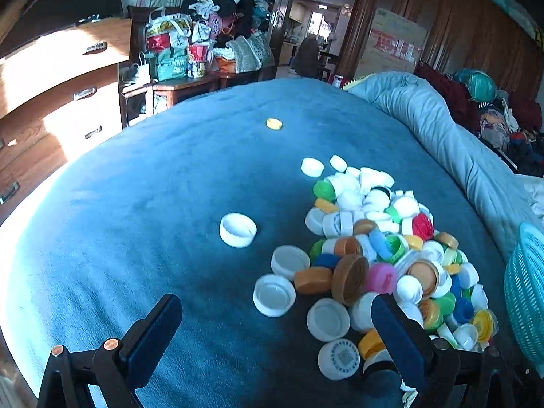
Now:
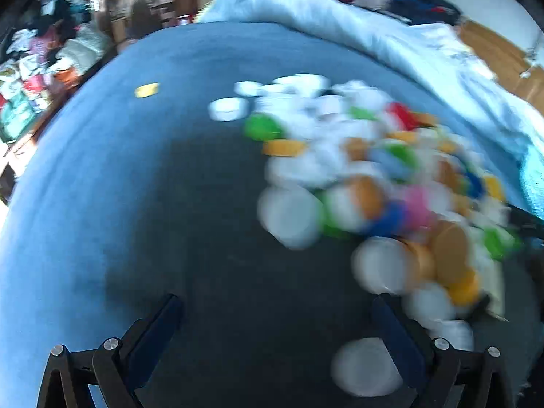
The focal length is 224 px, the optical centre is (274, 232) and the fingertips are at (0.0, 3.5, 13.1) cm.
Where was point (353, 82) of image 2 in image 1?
[408, 192]
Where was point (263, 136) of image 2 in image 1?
[321, 195]
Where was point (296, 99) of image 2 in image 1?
[358, 184]
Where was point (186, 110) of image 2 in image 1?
[290, 154]
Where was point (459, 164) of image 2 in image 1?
[452, 284]
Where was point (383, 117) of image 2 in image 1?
[407, 222]
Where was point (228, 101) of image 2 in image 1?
[317, 163]
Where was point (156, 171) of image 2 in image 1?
[246, 182]
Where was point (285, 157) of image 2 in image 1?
[322, 211]
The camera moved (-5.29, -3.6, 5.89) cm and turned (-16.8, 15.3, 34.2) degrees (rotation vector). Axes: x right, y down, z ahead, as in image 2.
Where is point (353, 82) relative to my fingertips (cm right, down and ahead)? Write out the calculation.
In image 1: (408, 192)
Lens distortion: noticeable, but triangulation still works here
Without the rotation = (408, 192) rotated by (16.8, -15.3, -34.2) degrees = (287, 73)
Parallax in x = 287 - 353 = -66 px
Pixels from centre = 287 - 274 = 13 px
Depth = (focal length * move right - pixels from centre * move ahead) / parallax = (224 * (-5.29) - 13 * 5.89) / (-66) = (-1184.96 - 76.57) / (-66) = -1261.53 / (-66) = 19.1 cm
Right of the camera ≈ 8.5 cm
Down from the camera ≈ -16.3 cm
From the fingertips = (right, down, depth) - fingertips = (8.5, -16.3, 19.1) - (0.0, 3.5, 13.1) = (8.5, -19.8, 6.0) cm
Between the fingers? no
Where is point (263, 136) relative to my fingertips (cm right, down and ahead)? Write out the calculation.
In image 1: (321, 195)
Lens distortion: small
Without the rotation = (321, 195) rotated by (16.8, -15.3, -34.2) degrees = (213, 121)
Parallax in x = 213 - 263 = -50 px
Pixels from centre = 213 - 274 = -61 px
Depth = (focal length * move right - pixels from centre * move ahead) / parallax = (224 * (-5.29) - (-61) * 5.89) / (-50) = (-1184.96 - (-359.29)) / (-50) = -825.67 / (-50) = 16.5 cm
Right of the camera ≈ -0.9 cm
Down from the camera ≈ -7.5 cm
From the fingertips = (right, down, depth) - fingertips = (-0.9, -7.5, 16.5) - (0.0, 3.5, 13.1) = (-0.9, -11.0, 3.4) cm
Between the fingers? no
